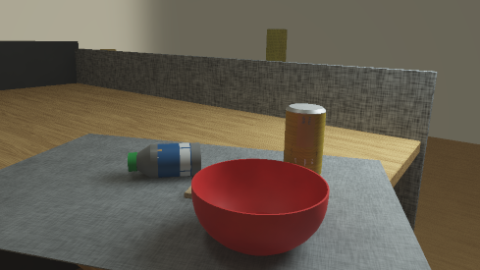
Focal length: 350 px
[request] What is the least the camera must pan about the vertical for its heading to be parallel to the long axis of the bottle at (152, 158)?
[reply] 78 deg
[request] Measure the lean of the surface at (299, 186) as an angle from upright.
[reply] 14 deg
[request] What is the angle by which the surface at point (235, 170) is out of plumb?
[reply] 5 deg
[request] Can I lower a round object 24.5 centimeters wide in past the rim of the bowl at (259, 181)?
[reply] No
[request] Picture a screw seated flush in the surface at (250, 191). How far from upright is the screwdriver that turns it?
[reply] 56 deg
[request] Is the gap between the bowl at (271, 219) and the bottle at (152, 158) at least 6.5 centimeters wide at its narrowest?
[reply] Yes
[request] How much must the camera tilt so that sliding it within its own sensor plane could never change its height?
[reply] 74 deg
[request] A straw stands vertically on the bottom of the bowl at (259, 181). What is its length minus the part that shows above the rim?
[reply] 6.1 centimeters
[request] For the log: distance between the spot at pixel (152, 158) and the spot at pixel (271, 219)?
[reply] 27.1 centimeters
